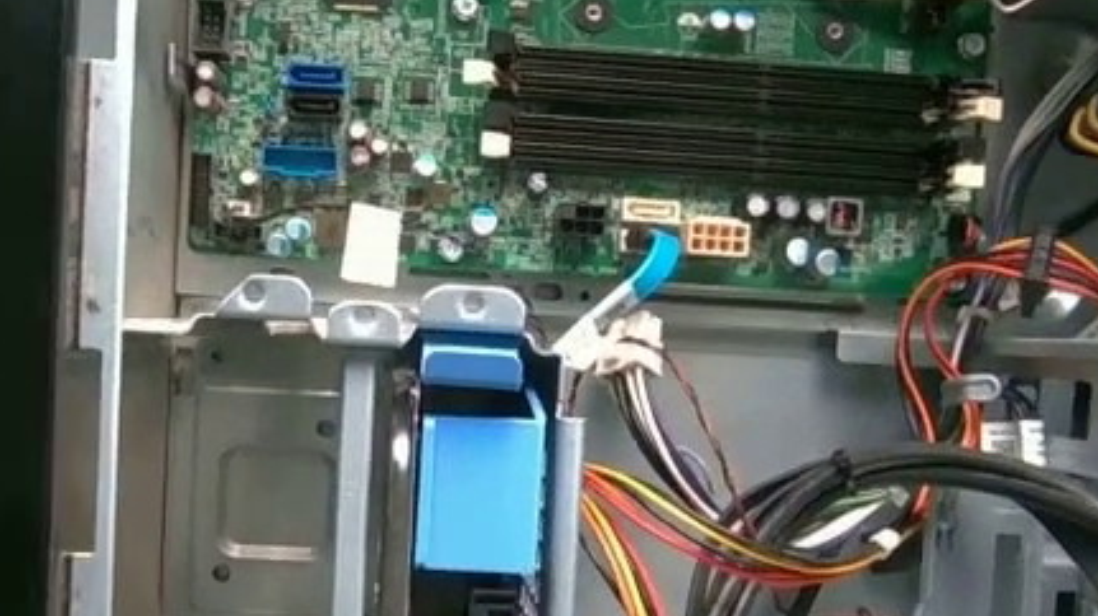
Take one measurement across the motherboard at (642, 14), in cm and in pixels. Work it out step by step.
Real size: about 24.4 cm
Edges: (194, 3), (989, 24)
Apparent size = sqrt((989 - 194)^2 + (24 - 3)^2) = 795 px
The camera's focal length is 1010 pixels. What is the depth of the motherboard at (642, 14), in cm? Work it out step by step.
Distance from the camera = focal length * real size / apparent size = 1010 * 24.4 / 795 = 31.0 cm
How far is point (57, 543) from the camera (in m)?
0.15
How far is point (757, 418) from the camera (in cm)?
32.8
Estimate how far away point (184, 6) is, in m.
0.29
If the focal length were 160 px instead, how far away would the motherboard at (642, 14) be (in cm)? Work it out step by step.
Distance from the camera = focal length * real size / apparent size = 160 * 24.4 / 795 = 4.9 cm
